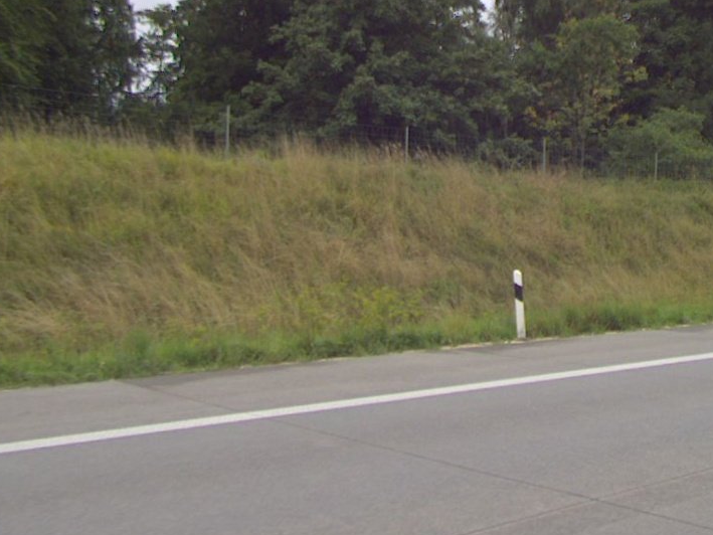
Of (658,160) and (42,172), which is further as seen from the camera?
(658,160)

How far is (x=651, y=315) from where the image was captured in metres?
18.8

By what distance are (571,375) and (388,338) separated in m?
4.18

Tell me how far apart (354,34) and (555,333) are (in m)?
18.6

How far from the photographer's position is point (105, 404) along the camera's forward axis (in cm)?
929

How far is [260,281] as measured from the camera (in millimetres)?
17843

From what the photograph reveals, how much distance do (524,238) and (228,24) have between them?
3066 centimetres

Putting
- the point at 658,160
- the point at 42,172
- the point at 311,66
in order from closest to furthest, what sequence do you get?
the point at 42,172
the point at 311,66
the point at 658,160

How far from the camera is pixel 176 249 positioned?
17.6 metres

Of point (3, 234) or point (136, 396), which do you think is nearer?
point (136, 396)

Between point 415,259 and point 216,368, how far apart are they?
9435 mm

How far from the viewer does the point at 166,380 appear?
10.8m

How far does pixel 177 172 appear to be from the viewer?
804 inches

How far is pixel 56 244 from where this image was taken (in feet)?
54.8

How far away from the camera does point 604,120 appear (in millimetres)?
46618

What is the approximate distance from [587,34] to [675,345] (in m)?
23.9

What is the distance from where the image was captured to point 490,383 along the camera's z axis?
10398 mm

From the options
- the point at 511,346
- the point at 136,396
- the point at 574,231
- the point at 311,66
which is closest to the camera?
the point at 136,396

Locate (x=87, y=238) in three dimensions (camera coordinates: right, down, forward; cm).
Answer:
(-448, -47, 1726)

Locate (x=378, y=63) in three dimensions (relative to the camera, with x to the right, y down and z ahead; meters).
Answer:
(0.75, -6.32, 32.01)

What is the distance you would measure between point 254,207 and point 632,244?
11.2m

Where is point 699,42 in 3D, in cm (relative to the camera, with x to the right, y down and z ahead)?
(1625, -1026, 4580)

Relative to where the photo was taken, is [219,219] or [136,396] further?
[219,219]
